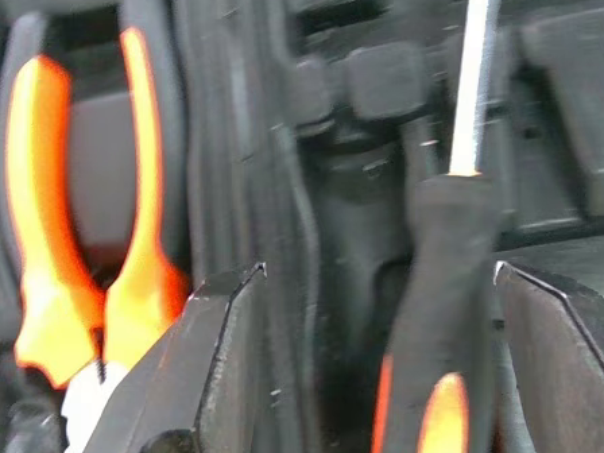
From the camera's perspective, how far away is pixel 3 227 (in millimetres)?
137

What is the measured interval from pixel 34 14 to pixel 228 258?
0.096 metres

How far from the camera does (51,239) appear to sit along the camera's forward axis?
13.4 centimetres

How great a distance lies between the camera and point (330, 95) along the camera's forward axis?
129 millimetres

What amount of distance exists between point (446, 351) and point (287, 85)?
2.98 inches

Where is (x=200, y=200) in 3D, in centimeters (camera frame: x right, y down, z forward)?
(-2.3, -0.6, 12.2)

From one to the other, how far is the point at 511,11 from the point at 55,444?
153 millimetres

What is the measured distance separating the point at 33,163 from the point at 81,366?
0.054m

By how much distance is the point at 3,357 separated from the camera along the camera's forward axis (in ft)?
0.442

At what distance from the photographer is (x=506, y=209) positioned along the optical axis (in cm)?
11.3

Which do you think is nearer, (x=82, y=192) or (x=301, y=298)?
(x=301, y=298)

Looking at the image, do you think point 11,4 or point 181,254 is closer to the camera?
point 181,254

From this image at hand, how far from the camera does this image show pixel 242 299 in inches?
4.88

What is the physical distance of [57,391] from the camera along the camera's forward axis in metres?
0.127

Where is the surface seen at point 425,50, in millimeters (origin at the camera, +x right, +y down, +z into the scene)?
(30, -42, 129)

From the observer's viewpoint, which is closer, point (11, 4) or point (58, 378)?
point (58, 378)

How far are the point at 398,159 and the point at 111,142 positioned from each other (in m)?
0.073

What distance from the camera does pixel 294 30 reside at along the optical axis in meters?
0.139

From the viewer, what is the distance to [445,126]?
0.123m

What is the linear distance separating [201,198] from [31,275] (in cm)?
4.6

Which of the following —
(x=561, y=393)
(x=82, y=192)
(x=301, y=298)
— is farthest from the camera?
(x=82, y=192)

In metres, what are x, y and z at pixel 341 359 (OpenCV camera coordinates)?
(0.009, 0.029, 0.115)

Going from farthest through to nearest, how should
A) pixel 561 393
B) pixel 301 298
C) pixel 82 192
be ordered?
pixel 82 192 > pixel 301 298 > pixel 561 393
